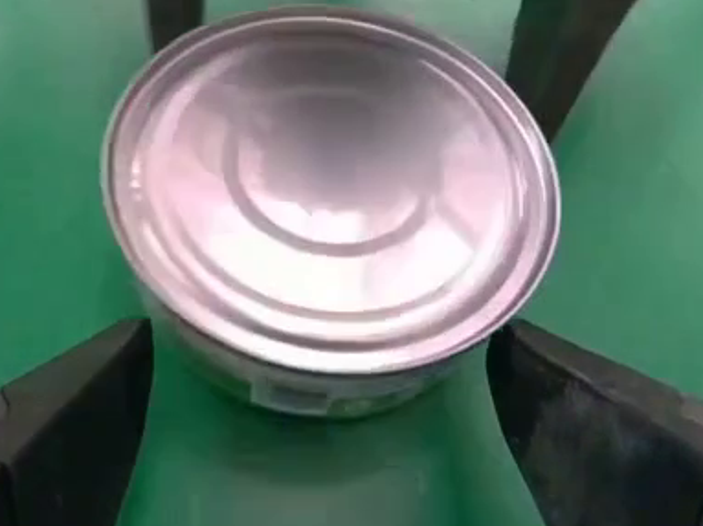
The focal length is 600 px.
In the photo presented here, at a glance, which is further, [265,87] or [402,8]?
[402,8]

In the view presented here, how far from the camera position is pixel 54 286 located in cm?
12.5

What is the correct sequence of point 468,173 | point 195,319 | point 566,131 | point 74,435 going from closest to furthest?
point 74,435 < point 195,319 < point 468,173 < point 566,131

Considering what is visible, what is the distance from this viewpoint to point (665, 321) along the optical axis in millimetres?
145

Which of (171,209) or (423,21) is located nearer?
(171,209)

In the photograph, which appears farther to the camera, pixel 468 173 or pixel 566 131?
pixel 566 131

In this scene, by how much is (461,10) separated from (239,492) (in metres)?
0.158

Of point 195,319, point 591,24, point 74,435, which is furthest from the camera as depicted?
point 591,24

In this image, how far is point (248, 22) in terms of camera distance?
0.116 meters

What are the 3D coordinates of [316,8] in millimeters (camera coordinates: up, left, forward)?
(52, 7, 120)

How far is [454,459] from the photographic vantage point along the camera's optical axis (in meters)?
0.122

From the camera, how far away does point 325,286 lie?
0.096 m

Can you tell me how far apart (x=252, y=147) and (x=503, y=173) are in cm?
4.6

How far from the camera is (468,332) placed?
3.82 inches

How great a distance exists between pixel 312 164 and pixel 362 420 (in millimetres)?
53

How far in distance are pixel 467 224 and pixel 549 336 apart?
23mm

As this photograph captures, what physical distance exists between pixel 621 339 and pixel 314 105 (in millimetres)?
86

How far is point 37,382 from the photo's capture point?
2.86 inches

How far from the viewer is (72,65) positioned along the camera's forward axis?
15.8cm

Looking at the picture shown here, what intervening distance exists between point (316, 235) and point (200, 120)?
0.031 meters

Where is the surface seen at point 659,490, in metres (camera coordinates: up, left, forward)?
(-0.025, -0.034, 0.072)

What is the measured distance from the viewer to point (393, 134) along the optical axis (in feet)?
0.373

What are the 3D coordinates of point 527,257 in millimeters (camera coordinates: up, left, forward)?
(1, -29, 105)
